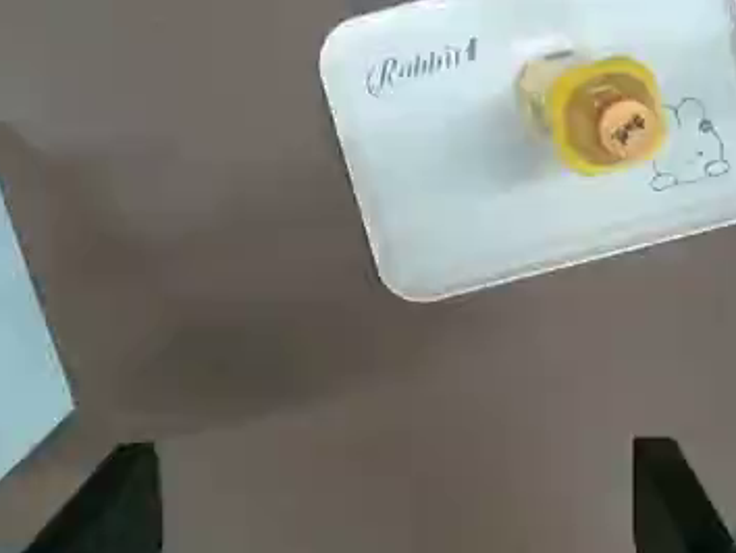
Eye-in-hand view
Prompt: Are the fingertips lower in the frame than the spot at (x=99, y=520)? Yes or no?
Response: No

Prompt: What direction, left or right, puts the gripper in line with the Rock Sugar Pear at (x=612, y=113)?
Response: Right

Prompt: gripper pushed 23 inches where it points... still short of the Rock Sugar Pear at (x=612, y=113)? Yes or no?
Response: No

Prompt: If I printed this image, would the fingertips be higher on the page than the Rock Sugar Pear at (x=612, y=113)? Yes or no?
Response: No

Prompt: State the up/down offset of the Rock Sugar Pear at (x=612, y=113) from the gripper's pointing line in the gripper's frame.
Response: Up: 2.0 inches

